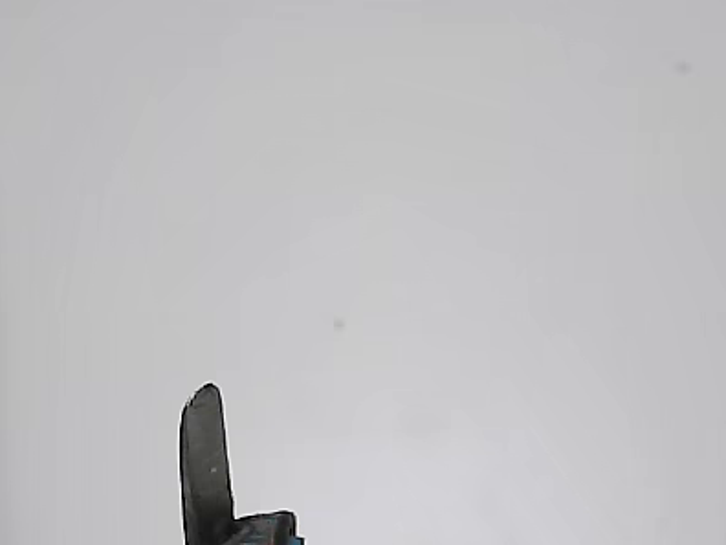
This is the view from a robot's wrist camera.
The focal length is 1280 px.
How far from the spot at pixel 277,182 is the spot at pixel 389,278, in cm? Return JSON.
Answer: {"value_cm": 4.1}
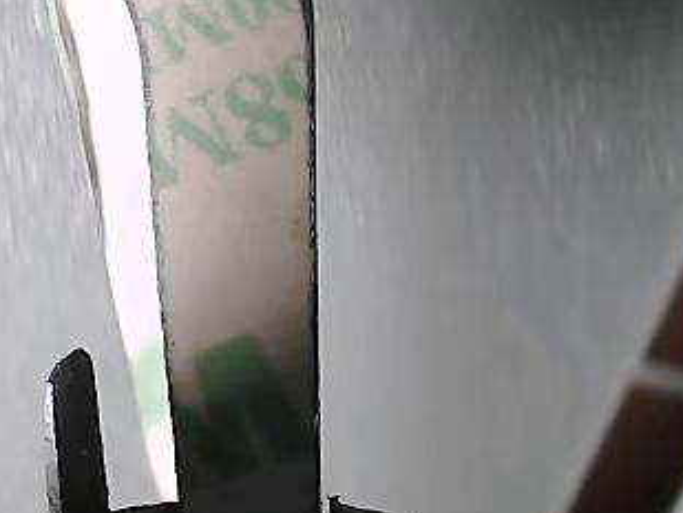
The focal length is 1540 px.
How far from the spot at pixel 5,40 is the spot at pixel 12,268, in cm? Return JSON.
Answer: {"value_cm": 3.1}
